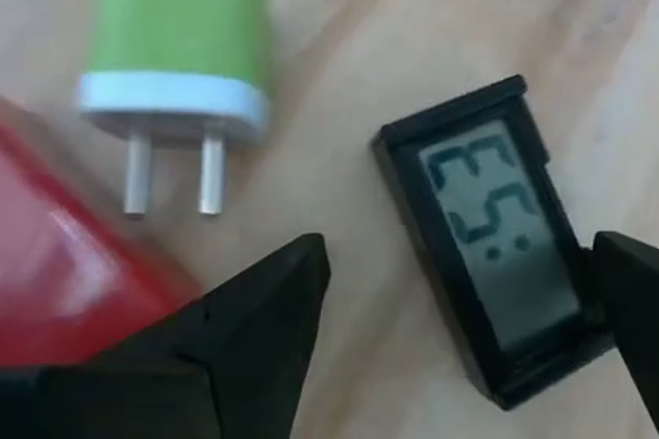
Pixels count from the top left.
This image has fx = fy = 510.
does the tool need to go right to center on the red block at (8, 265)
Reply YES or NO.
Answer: NO
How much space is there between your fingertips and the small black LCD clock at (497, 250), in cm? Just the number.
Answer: 1.0
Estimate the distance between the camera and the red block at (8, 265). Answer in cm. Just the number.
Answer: 7.0
